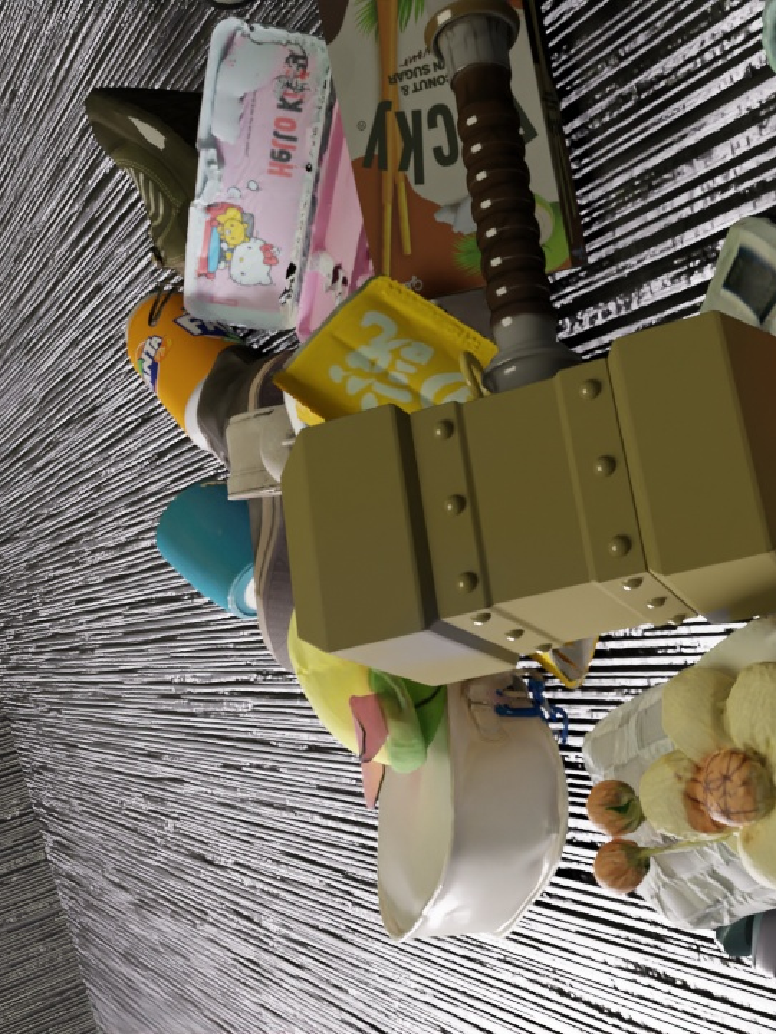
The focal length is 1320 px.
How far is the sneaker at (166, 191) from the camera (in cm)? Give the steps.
Edges: (127, 87), (256, 329)
Physical span across the view ≈ 19.3 cm
Span in pixels = √((256 − 127)² + (329 − 87)²) = 274 px
Distance from the camera = focal length × physical span / span in pixels = 1320 × 19.3 / 274 = 93.0 cm
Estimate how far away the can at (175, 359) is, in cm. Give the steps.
Edges: (149, 292), (212, 450)
Physical span across the view ≈ 13.3 cm
Span in pixels = √((212 − 149)² + (450 − 292)²) = 170 px
Distance from the camera = focal length × physical span / span in pixels = 1320 × 13.3 / 170 = 103.3 cm
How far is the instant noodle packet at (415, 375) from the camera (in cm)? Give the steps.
Edges: (299, 345), (595, 644)
Physical span across the view ≈ 21.8 cm
Span in pixels = √((595 − 299)² + (644 − 345)²) = 421 px
Distance from the camera = focal length × physical span / span in pixels = 1320 × 21.8 / 421 = 68.4 cm
